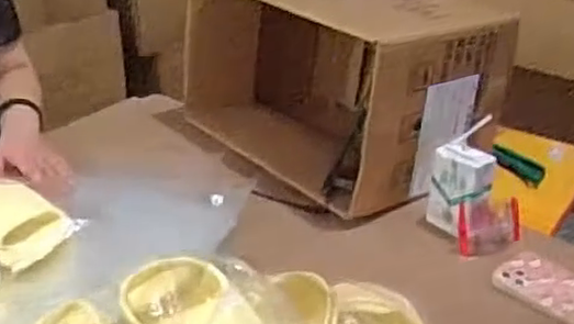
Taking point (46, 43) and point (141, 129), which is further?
point (46, 43)

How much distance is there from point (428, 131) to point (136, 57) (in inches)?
49.78

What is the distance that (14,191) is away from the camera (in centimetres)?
87.5

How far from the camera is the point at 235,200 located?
0.897 meters

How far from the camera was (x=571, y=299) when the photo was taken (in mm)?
781

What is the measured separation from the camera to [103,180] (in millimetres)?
992

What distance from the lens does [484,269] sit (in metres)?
0.827

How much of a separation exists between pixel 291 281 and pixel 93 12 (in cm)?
138.3

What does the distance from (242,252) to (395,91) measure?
1.046 ft

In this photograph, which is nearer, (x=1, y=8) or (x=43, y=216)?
(x=43, y=216)

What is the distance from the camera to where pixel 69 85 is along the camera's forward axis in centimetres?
186.3

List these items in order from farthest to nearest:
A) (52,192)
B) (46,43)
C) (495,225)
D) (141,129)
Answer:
(46,43), (141,129), (52,192), (495,225)

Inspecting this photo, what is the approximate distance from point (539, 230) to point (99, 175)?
22.68 inches

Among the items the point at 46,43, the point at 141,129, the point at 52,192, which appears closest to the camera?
the point at 52,192

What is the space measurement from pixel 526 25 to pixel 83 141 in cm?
129.8

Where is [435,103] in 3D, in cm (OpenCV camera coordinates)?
(18.0, -7.1, 90.4)

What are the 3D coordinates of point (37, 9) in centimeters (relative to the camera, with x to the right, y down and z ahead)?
(-60.9, -37.3, 181.4)

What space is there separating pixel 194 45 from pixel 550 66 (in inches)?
45.93

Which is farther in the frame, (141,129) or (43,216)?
(141,129)

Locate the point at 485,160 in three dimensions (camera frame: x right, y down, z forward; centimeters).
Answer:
(22.9, -0.1, 86.0)

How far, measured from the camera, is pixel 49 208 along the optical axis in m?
0.862

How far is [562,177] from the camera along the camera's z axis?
1015 millimetres

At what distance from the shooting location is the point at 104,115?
44.64 inches
